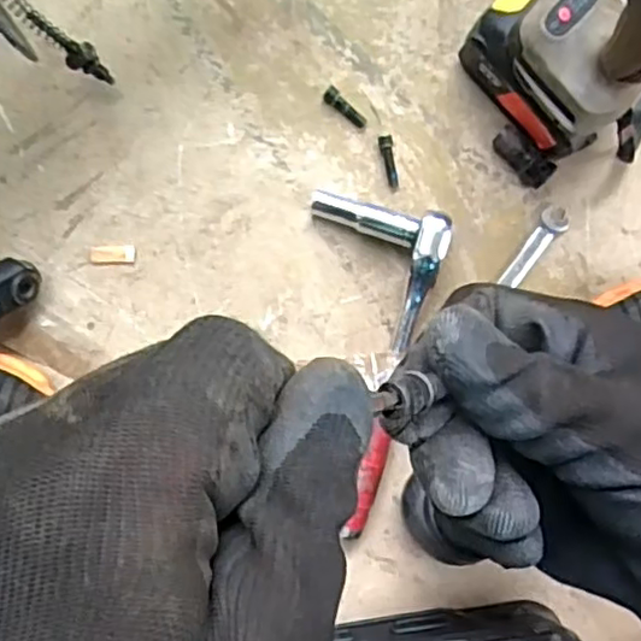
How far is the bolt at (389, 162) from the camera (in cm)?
54.2
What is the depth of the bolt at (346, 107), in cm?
53.5
